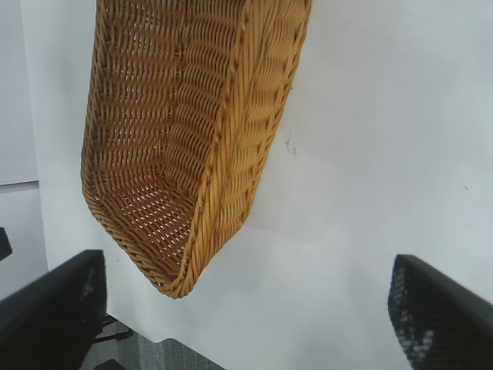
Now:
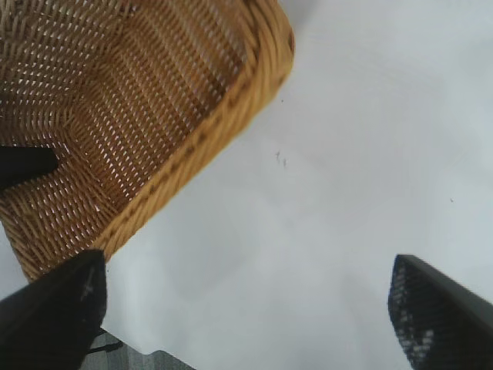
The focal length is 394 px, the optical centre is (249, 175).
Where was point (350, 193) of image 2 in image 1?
[362, 183]
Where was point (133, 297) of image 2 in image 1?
[143, 286]
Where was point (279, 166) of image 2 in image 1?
[289, 155]
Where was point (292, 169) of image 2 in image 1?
[303, 159]
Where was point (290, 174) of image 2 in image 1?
[301, 164]
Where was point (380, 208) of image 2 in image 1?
[392, 198]
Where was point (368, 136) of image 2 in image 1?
[381, 125]
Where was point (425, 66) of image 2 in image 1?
[441, 52]
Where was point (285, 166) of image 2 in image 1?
[296, 156]
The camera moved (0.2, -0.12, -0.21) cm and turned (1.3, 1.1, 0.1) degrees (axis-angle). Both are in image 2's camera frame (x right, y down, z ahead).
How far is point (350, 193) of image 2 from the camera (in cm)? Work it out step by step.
In image 1: (362, 183)
Lens distortion: small
Corrected for the turn = (362, 183) rotated by (-1.3, -1.1, -0.1) degrees = (354, 192)
Shift in x = 354 - 350 = 4 px, too small to triangulate
Depth by eye ≈ 27.3 cm
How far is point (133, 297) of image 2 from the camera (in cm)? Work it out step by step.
In image 1: (143, 286)
Lens distortion: small
Corrected for the turn = (143, 286) rotated by (-1.3, -1.1, -0.1) degrees = (134, 297)
Shift in x = 134 - 133 = 1 px, too small to triangulate
Depth by eye ≈ 47.3 cm
